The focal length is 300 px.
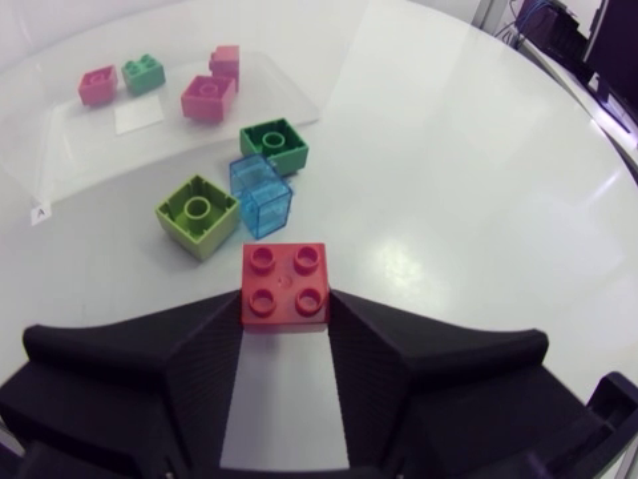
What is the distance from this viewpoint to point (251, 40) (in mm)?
131

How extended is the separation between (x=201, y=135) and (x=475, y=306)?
206mm

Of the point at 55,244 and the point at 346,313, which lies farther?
the point at 55,244

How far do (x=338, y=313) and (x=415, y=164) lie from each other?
0.535 ft

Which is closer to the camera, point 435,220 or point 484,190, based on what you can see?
point 435,220

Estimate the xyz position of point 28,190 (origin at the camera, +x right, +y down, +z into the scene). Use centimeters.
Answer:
(-18.2, -2.7, 12.2)

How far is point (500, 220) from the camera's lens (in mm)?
207

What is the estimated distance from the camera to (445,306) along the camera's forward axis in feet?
0.531

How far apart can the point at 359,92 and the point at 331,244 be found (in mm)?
166

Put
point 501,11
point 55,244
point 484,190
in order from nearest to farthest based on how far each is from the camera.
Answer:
1. point 55,244
2. point 484,190
3. point 501,11

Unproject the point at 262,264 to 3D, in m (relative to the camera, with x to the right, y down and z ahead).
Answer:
(-0.021, 0.009, 0.109)

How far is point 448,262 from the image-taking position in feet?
0.581

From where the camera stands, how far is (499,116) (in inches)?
11.83

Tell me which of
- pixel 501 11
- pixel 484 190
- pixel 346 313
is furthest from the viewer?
pixel 501 11

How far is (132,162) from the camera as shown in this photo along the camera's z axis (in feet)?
0.540

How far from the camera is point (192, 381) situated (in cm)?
5.1

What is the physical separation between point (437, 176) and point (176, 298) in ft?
0.646

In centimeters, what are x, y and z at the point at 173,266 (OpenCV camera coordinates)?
(-7.5, 1.5, 14.3)

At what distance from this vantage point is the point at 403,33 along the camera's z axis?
38.3 cm

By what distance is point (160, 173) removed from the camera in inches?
6.73

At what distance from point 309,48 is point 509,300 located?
0.206 meters

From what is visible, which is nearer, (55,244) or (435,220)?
(55,244)

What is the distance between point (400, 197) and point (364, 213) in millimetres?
32
